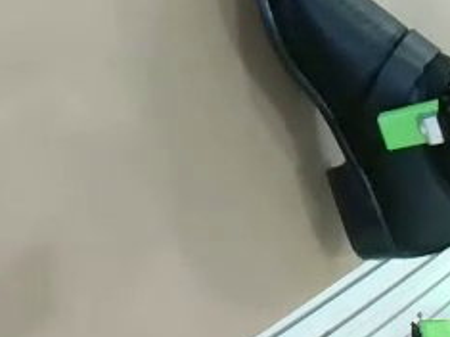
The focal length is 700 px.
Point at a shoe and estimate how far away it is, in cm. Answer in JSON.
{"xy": [410, 202], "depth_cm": 42.8}
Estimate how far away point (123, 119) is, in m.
0.425
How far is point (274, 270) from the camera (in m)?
0.472
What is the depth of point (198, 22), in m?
0.455
